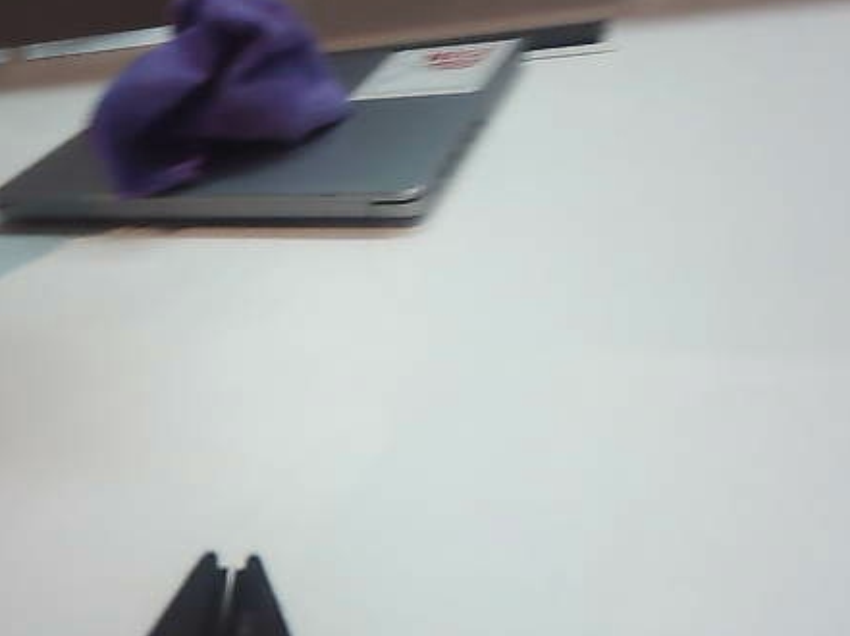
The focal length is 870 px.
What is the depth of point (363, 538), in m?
0.294
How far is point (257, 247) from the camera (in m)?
0.489
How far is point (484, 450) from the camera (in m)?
0.315
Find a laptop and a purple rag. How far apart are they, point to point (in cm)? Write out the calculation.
Laptop: pixel (378, 166), depth ≈ 49.3 cm
Purple rag: pixel (241, 74), depth ≈ 53.0 cm
Difference in the image plane ≈ 10.0 cm
Depth difference = 53.0 - 49.3 = 3.7 cm
Distance = √(difference in the image plane² + depth difference²) = √(10.0² + 3.7²) = 10.7 cm
